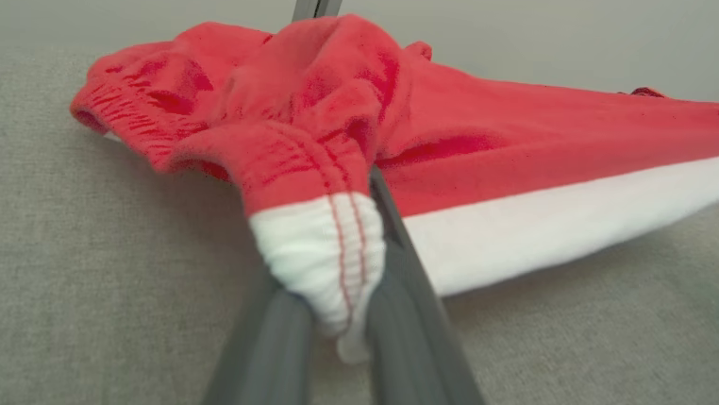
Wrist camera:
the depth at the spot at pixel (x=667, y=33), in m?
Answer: 0.850m
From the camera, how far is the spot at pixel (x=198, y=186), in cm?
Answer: 20.6cm
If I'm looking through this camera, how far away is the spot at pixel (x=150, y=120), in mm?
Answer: 169mm
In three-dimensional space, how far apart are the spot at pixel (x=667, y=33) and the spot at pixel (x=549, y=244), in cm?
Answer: 94.5cm
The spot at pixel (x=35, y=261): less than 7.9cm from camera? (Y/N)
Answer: N
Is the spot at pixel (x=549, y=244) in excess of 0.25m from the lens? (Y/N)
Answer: N
